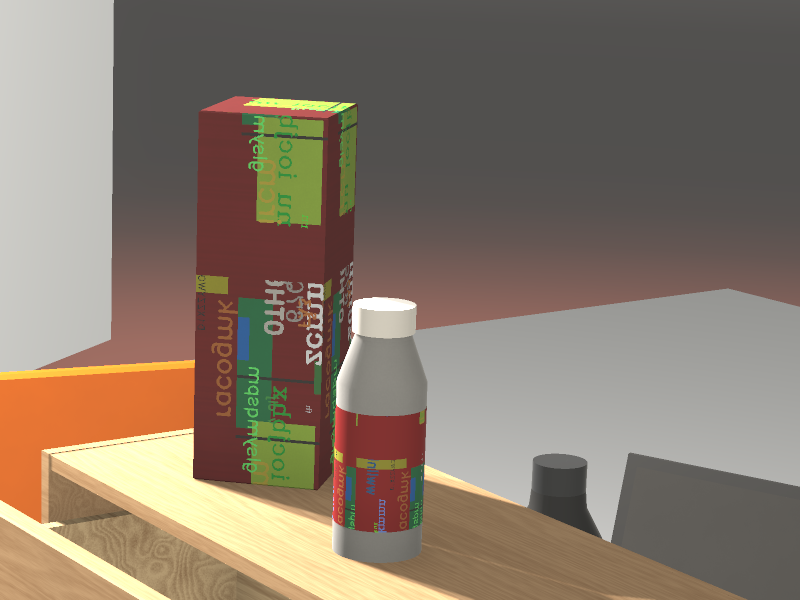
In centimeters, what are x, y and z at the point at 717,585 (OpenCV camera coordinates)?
(22.2, 19.9, 160.6)

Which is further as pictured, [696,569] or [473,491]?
[696,569]

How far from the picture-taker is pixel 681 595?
1056 millimetres

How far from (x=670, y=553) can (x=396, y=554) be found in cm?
57.7

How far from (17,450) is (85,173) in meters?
3.717

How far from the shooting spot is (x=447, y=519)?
115.8 cm

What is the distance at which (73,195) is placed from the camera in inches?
247.27

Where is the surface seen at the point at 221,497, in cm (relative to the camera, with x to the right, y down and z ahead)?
(-9.2, 10.1, 118.1)

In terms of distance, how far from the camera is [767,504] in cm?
159.6

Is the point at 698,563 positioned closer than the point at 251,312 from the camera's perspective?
No

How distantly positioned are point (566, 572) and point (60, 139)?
205.75 inches

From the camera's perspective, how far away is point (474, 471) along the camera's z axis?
17.629 feet

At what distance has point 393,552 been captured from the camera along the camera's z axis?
3.568 ft

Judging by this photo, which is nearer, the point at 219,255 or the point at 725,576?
the point at 219,255

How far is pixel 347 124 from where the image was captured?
1201mm

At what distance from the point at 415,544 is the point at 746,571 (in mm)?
557

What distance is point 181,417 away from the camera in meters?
2.744
